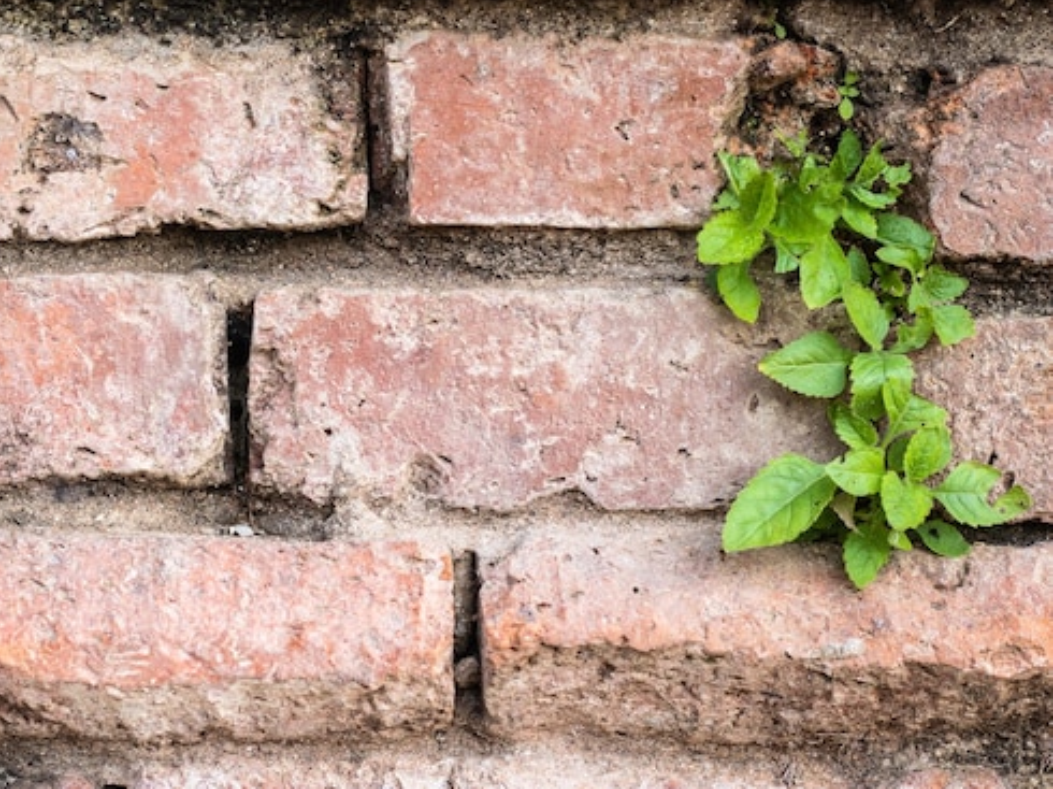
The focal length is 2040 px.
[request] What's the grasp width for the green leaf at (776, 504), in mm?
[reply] 22 millimetres.
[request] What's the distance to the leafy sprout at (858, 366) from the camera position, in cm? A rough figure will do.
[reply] 61 centimetres.
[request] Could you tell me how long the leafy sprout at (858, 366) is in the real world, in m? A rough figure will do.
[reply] 0.13 metres.
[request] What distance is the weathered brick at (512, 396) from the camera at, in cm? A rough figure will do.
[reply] 63 centimetres.
